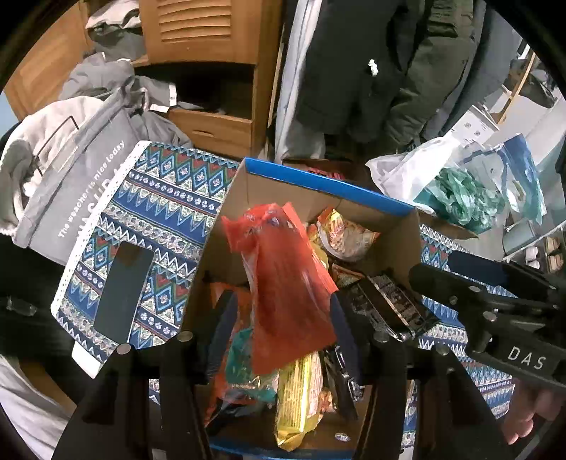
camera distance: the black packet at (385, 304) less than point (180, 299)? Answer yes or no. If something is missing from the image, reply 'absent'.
Yes
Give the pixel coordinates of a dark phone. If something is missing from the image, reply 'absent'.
(123, 290)
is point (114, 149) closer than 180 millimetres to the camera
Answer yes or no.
No
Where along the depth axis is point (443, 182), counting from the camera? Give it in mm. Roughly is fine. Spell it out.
Three hundred ninety-one millimetres
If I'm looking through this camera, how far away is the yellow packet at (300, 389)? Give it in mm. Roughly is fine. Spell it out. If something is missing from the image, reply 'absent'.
One hundred fifty-five millimetres
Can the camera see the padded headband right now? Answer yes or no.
No
